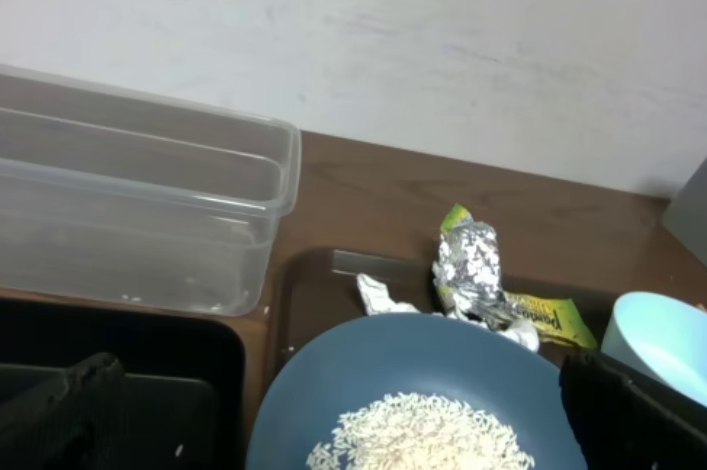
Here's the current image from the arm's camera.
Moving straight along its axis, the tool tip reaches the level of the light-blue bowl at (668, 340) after 8.4 inches.
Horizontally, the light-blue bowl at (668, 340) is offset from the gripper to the right.
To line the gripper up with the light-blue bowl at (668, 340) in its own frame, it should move 10.1 inches to the right and 7.1 inches down.
